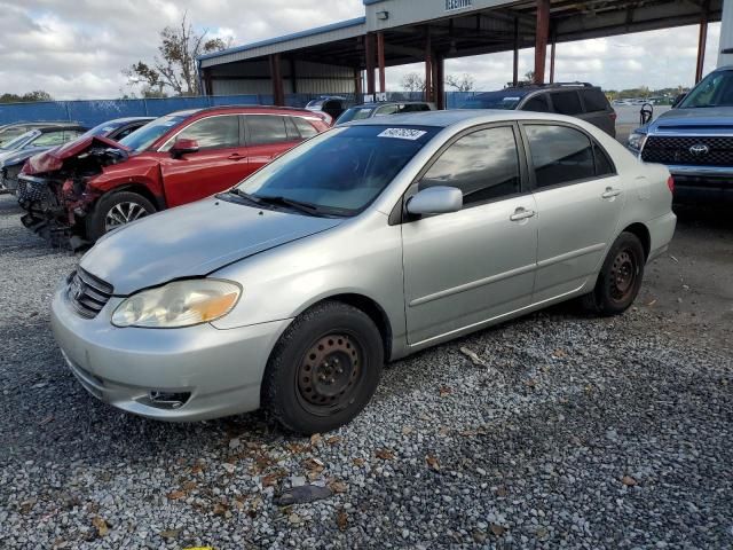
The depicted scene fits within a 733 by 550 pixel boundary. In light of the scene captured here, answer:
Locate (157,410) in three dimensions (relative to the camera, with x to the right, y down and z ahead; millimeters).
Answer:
(-945, 614, 2678)

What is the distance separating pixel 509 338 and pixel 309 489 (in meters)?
2.14

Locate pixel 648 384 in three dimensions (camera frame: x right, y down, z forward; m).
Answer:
(1.69, 0.66, 3.55)

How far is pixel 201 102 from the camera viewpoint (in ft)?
96.5

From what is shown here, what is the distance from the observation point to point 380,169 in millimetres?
3473

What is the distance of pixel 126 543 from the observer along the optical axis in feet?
7.66

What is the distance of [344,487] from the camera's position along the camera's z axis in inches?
105

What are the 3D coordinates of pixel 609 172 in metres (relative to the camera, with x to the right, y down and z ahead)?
(1.82, -0.77, 4.42)

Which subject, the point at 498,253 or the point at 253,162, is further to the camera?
the point at 253,162

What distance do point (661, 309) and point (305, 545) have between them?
3776mm

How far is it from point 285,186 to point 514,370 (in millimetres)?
1874

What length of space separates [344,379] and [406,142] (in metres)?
1.48

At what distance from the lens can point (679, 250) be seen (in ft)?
22.2

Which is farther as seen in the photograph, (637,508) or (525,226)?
(525,226)

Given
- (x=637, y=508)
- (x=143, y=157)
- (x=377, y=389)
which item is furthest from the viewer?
(x=143, y=157)

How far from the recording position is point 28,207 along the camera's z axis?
7.60 metres

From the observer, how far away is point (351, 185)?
11.4 feet

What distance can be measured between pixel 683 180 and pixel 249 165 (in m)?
5.38

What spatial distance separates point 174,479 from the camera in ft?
8.97

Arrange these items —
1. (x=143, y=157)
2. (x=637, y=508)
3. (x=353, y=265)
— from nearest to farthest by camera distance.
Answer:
(x=637, y=508), (x=353, y=265), (x=143, y=157)

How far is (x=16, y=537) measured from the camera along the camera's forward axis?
237cm

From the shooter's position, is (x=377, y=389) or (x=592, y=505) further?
(x=377, y=389)

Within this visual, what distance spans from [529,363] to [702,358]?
1154mm
